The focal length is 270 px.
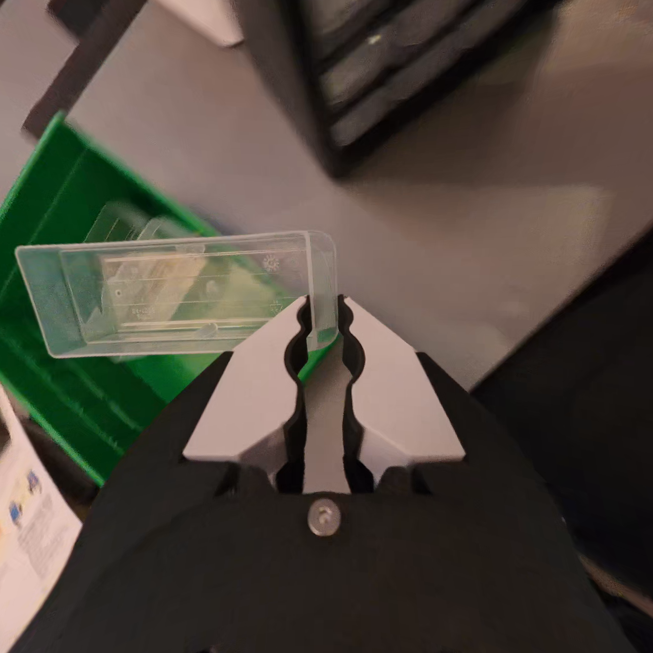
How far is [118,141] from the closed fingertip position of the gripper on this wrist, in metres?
0.376

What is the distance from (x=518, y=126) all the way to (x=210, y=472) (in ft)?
1.188

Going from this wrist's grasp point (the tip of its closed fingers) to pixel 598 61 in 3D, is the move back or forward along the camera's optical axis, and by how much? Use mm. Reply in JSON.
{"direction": "forward", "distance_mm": 95}

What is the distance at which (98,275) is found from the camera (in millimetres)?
150

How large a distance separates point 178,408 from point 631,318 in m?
0.358

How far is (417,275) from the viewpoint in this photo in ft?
0.904

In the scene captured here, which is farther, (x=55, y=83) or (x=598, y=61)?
(x=55, y=83)

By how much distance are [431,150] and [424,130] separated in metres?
0.021

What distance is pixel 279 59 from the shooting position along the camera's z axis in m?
0.188

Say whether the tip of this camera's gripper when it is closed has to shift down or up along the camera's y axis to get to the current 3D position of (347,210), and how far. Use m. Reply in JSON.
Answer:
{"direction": "up", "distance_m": 0.107}

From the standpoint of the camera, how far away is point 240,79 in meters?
0.306

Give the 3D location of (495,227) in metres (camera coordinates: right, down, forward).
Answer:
(0.162, -0.095, 0.263)

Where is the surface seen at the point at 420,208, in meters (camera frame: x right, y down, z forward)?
(0.094, -0.118, 0.275)

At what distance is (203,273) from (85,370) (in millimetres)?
236

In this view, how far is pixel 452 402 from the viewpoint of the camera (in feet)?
0.249

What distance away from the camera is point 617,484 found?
24.4 cm

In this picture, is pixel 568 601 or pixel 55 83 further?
pixel 55 83

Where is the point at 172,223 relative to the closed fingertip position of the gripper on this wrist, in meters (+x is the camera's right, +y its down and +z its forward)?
(-0.159, -0.091, 0.132)

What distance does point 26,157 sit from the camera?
357mm

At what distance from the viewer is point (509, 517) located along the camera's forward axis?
0.052 m

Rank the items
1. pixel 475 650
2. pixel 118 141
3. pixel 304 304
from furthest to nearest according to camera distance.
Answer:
pixel 118 141
pixel 304 304
pixel 475 650

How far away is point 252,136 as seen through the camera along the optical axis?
0.999 ft

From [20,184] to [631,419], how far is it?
1.858 ft

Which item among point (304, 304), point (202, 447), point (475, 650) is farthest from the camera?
point (304, 304)

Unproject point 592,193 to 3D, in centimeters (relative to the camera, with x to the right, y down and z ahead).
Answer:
(24.1, -12.1, 24.8)

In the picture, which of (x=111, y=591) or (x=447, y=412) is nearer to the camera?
(x=111, y=591)

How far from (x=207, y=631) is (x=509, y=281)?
30.6 cm
